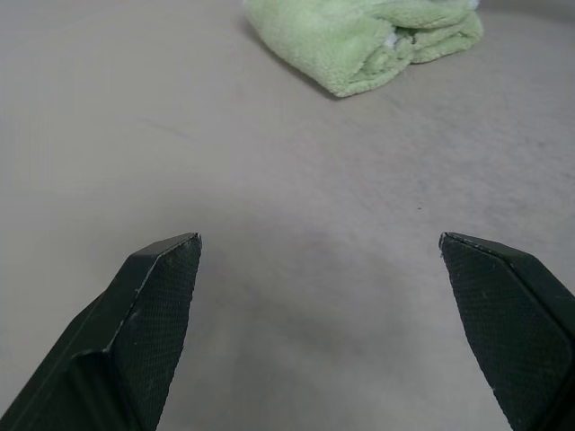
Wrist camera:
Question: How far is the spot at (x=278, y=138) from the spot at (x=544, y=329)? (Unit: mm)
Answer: About 167mm.

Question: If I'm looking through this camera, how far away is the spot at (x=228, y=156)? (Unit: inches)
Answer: About 7.8in.

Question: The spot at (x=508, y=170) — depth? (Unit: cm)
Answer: About 20.0cm.

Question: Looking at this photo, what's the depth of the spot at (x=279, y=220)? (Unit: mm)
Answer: About 171mm.

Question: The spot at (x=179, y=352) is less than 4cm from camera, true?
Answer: No.

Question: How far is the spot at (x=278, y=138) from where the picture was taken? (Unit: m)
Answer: About 0.207m.

